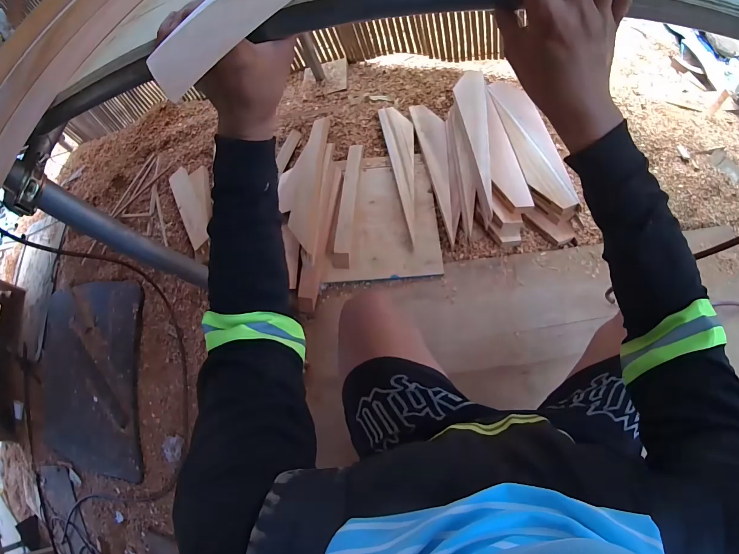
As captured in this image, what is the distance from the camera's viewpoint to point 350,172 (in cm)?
114.5

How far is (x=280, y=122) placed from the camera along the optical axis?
134.9cm

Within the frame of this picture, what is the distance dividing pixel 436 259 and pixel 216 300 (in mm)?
717

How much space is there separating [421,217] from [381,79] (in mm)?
658

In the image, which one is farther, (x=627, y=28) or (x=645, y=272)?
(x=627, y=28)

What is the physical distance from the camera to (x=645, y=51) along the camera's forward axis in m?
1.310

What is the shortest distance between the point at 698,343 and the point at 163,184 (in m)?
1.598

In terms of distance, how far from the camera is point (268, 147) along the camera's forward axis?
0.327 m

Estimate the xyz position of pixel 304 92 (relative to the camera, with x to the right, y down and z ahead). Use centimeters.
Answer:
(-28.0, -74.2, 137.5)

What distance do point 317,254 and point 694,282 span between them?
0.905 m

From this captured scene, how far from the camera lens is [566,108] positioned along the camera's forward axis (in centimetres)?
22.1

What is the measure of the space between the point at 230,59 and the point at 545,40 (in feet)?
0.749

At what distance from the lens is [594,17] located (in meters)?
0.164

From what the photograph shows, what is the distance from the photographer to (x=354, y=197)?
1.120 m

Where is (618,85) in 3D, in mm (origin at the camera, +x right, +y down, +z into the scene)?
(1010, -762, 1117)

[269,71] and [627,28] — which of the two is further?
[627,28]

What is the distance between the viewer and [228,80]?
0.254 meters

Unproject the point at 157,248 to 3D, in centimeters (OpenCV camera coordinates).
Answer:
(-36.6, -3.8, 56.4)

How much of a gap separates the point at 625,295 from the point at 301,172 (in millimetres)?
987

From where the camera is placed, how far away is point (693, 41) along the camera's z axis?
3.922 ft
